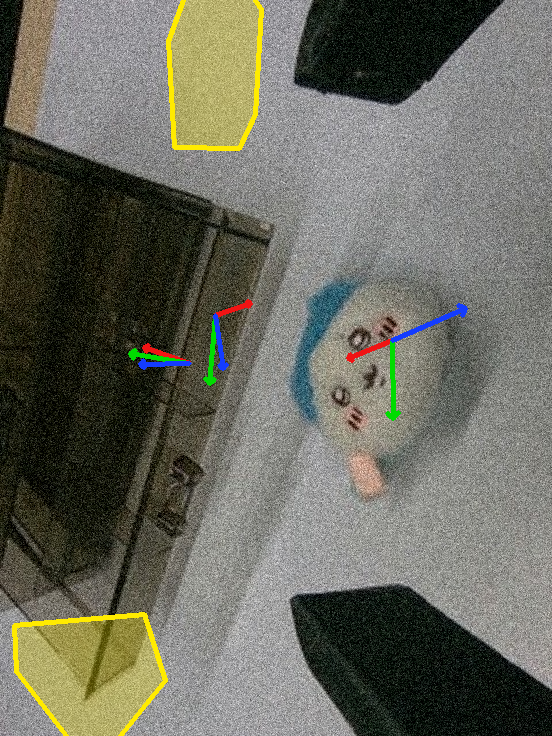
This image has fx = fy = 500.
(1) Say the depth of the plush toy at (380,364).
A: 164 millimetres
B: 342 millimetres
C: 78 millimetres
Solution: A
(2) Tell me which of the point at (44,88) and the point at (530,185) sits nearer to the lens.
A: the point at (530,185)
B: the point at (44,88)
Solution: A
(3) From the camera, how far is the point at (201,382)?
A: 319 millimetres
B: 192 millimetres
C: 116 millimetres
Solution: B
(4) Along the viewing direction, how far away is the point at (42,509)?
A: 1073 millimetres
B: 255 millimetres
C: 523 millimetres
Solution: B
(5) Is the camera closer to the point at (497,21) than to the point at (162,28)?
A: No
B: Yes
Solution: B
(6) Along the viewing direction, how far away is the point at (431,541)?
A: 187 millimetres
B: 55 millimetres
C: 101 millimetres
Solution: A
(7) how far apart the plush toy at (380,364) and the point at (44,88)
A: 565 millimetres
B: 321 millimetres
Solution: B
